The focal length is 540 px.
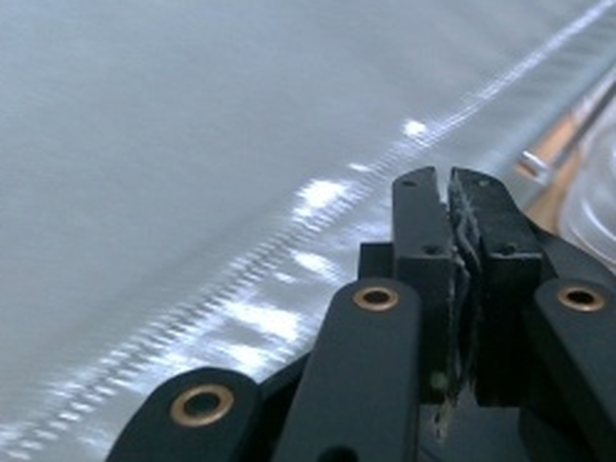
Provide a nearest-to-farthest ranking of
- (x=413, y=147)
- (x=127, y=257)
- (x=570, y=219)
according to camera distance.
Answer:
1. (x=127, y=257)
2. (x=413, y=147)
3. (x=570, y=219)

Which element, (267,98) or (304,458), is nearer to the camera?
(304,458)

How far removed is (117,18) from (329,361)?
0.17 metres

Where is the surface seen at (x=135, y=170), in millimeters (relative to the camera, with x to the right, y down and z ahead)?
(-46, -17, 155)

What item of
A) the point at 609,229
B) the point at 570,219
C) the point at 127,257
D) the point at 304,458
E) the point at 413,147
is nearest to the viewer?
the point at 304,458

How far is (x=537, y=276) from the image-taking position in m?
0.08

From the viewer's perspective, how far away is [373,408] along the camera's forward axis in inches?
2.20

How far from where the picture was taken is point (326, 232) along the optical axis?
5.75 inches

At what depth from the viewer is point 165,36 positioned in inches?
7.32

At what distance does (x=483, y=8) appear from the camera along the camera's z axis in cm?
21.7

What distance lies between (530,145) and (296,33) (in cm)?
9.2

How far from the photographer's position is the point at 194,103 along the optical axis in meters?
0.17

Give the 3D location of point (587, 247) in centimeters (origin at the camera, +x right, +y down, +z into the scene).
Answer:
(20.3, 1.2, 36.9)

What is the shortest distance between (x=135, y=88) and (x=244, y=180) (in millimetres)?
48

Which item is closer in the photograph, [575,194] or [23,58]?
[23,58]

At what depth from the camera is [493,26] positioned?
0.690 ft

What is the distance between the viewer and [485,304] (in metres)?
0.08

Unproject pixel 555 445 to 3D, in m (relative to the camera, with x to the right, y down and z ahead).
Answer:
(0.032, 0.028, 0.068)

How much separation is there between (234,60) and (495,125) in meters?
0.09

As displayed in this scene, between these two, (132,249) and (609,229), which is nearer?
(132,249)

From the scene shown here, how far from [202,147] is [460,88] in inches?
3.62

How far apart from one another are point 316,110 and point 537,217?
0.972ft

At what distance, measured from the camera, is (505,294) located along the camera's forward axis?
3.07 inches
